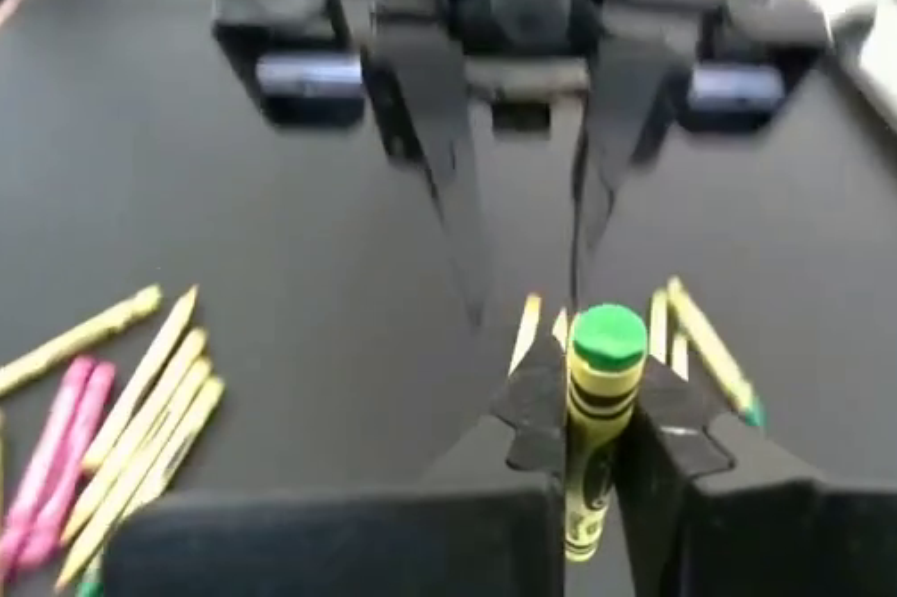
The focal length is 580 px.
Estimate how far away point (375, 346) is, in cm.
29.9
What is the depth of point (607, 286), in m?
0.348
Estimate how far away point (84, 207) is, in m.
0.328
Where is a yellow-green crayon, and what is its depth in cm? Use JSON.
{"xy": [608, 332], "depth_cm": 7.8}
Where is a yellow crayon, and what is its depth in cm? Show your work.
Pixel: (177, 321)
Endpoints: (87, 469), (197, 288)
Span in the image = √((197 - 87)² + (469 - 288)²) = 212 px
Real span ≈ 9.5 cm
Distance = focal length · real span / span in the image = 580 · 9.5 / 212 = 26.0 cm
